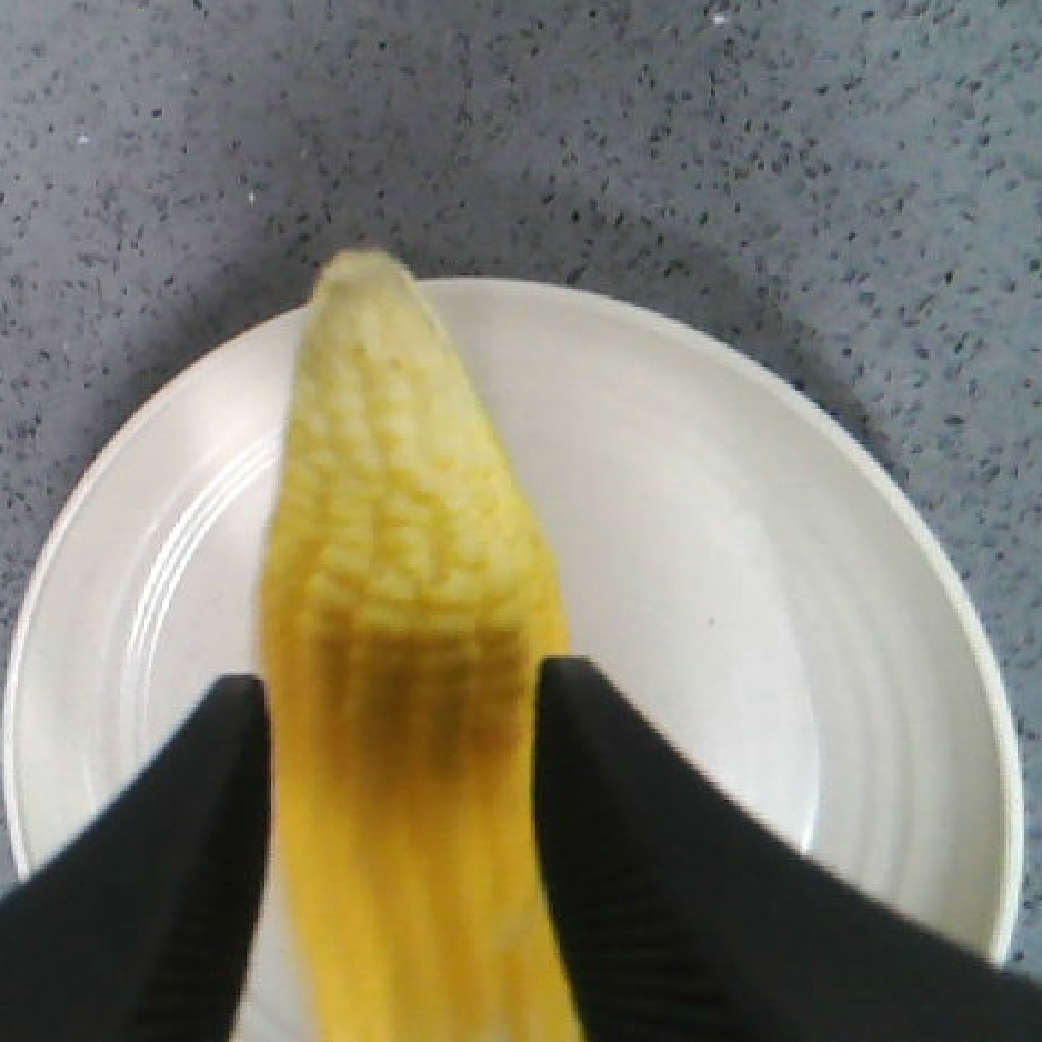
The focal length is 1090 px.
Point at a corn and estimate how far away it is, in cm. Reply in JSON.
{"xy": [409, 596], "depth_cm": 13.3}
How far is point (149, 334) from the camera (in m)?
0.25
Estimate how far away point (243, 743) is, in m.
0.11
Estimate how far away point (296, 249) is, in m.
0.24
